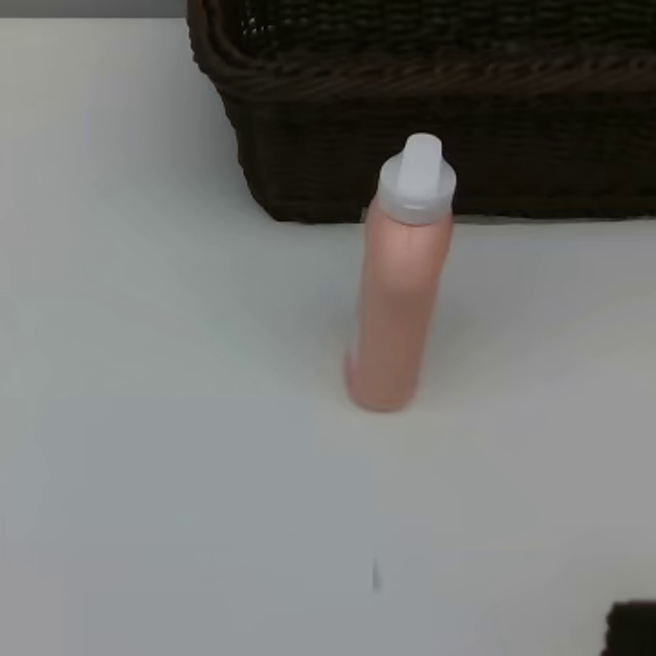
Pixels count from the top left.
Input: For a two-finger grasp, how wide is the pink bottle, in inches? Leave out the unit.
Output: 1.1
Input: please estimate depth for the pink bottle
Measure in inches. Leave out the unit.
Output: 16.1
